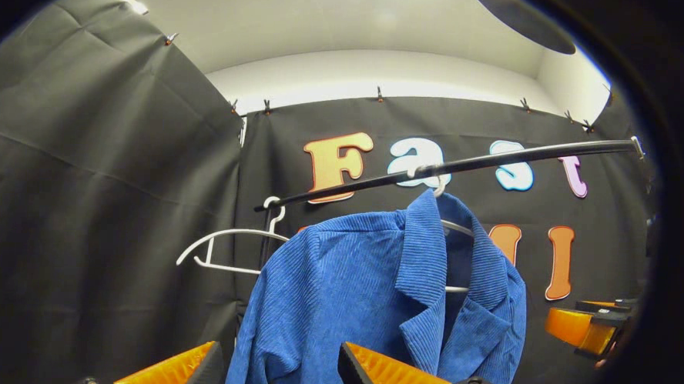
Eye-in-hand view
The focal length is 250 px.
Depth check: is the blue jacket at (363, 308) in front of the rail at (486, 162) from the camera's point of view?
yes
Which one is farther, camera-wise: point (427, 198) or point (361, 332)?
point (427, 198)
In this picture, how far from the camera is point (259, 62)?
241.2 cm
Is point (277, 332) more than 11 cm from where the picture was taken?
yes
Looking at this photo, what's the depth of point (404, 369)?
9.1 cm
